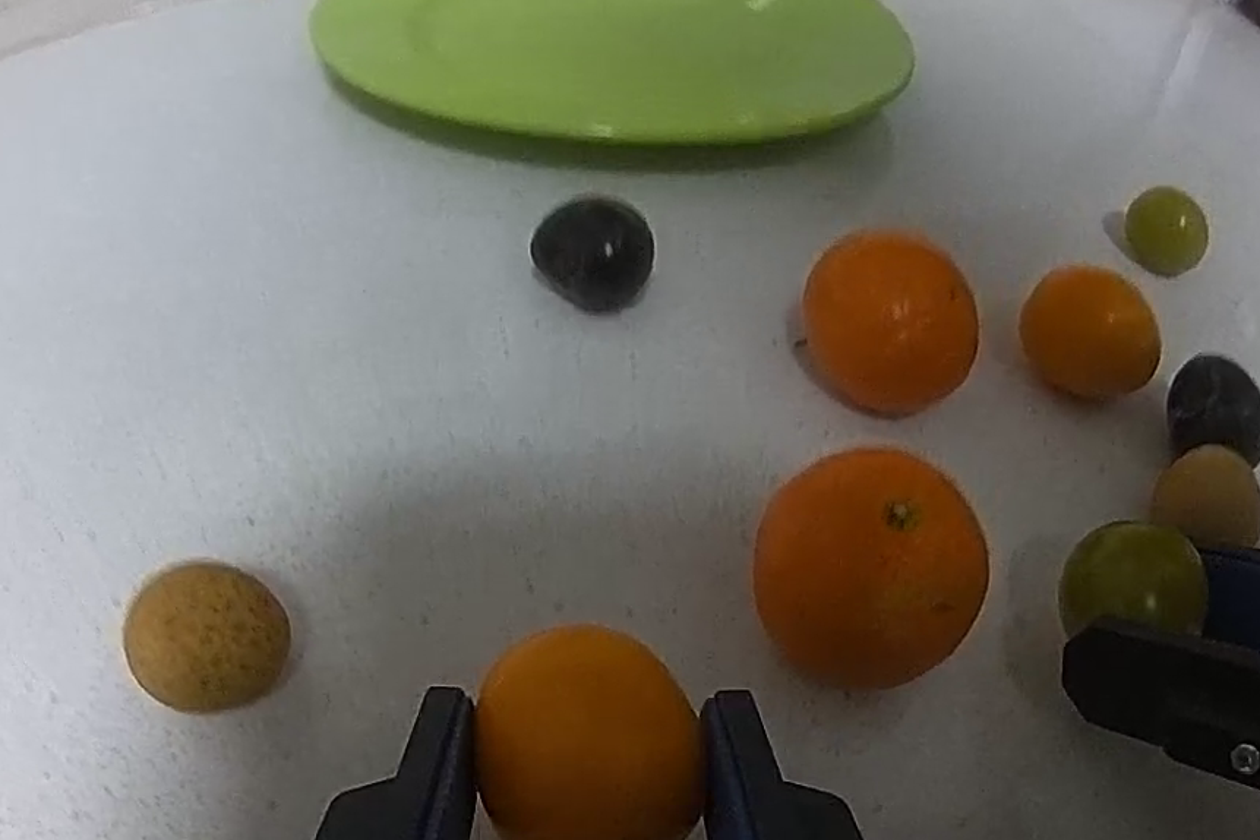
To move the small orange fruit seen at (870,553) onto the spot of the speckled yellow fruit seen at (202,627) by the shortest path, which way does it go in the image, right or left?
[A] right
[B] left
[B] left
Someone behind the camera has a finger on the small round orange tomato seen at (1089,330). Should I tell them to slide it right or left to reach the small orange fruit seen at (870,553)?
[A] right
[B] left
[B] left
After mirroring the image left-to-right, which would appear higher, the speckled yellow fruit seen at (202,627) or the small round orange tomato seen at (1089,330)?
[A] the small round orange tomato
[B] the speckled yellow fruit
[A] the small round orange tomato
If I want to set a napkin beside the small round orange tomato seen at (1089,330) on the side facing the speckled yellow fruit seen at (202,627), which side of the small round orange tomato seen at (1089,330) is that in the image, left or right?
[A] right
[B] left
[B] left
